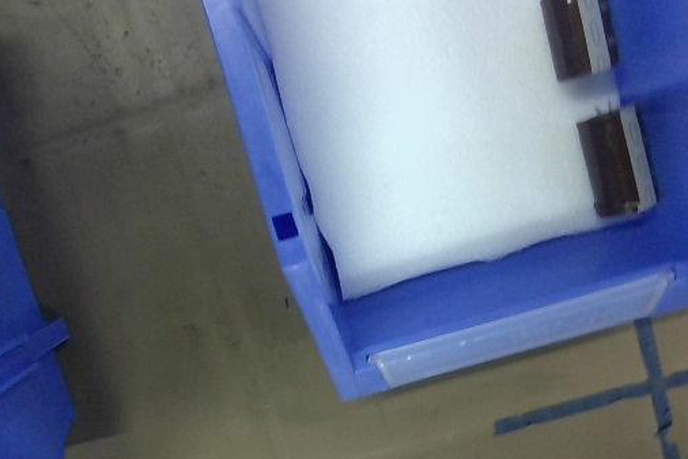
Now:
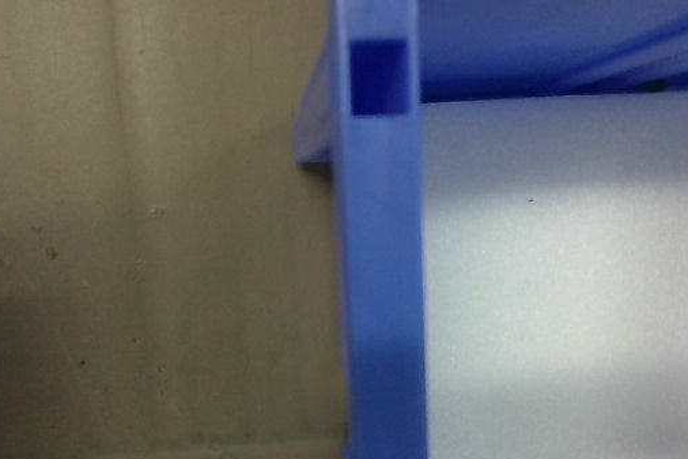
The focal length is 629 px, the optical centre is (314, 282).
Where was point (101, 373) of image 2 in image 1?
[111, 62]
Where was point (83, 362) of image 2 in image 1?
[99, 58]
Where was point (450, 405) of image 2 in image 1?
[322, 16]
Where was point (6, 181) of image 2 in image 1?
out of view
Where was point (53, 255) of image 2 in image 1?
out of view
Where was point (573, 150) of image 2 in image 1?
out of view
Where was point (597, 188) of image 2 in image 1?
out of view
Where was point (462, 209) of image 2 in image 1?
out of view
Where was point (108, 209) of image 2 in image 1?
out of view
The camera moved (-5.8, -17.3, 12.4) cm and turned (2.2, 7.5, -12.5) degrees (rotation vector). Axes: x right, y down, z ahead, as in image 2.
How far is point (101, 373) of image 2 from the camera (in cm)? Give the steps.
Same point in image 1: (111, 62)
Lens distortion: small
Corrected for the turn = (111, 62) rotated by (-2.2, -7.5, 12.5) degrees = (73, 30)
Shift in y = 30 - 373 = -343 px
Pixels from centre = 30 - 282 = -252 px
Depth = (focal length * move down - pixels from centre * move ahead) / shift = (629 * (-17.3) - (-252) * 12.4) / (-343) = (-10881.7 - (-3124.8)) / (-343) = -7756.9 / (-343) = 22.6 cm
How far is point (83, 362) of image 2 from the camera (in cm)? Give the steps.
Same point in image 1: (99, 58)
Lens distortion: small
Corrected for the turn = (99, 58) rotated by (-2.2, -7.5, 12.5) degrees = (61, 23)
Shift in y = 23 - 362 = -339 px
Pixels from centre = 23 - 282 = -259 px
Depth = (focal length * move down - pixels from centre * move ahead) / shift = (629 * (-17.3) - (-259) * 12.4) / (-339) = (-10881.7 - (-3211.6)) / (-339) = -7670.1 / (-339) = 22.6 cm
